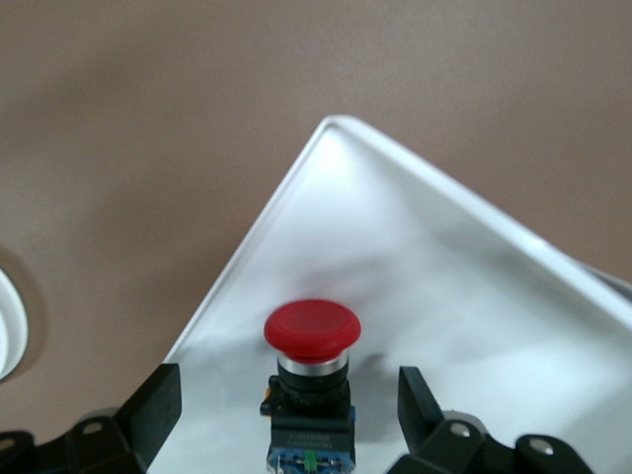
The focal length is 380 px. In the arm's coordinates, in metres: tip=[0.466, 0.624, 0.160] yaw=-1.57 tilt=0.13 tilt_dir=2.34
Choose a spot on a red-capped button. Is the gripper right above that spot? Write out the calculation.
Red-capped button: at (310, 330)
Where the gripper would land: (293, 377)
Offset right in the image: about 0.008 m
Offset up in the image: about 0.025 m
Image right, in the arm's axes = (cos(yaw), sin(yaw)) = (cos(-1.57), sin(-1.57)) = (0.001, -1.000)
Image up, in the arm's axes = (-sin(yaw), cos(yaw)) = (1.000, 0.001)
Move = offset right * image right + offset up * image up = 0.008 * (0.001, -1.000) + 0.025 * (1.000, 0.001) = (0.025, -0.008) m
Target = tip + move = (0.466, 0.624) + (0.025, -0.008) = (0.491, 0.616) m
Length of the move = sqrt(0.025^2 + (-0.008)^2) = 0.026 m
Lined up (within 0.02 m)? 0.026 >= 0.02, so no
